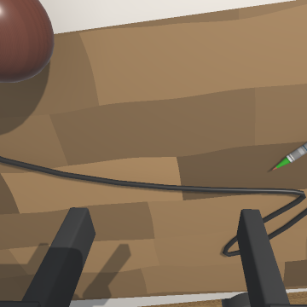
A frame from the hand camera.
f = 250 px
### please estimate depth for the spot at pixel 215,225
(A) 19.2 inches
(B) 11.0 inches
B

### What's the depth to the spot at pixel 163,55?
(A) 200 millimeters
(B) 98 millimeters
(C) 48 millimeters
A

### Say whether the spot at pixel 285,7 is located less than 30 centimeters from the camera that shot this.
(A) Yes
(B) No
A

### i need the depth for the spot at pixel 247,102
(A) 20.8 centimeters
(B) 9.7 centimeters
A

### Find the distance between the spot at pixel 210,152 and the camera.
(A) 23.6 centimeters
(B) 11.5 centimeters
A

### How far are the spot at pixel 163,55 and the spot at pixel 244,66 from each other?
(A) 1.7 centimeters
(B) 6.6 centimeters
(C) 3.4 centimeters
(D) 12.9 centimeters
B

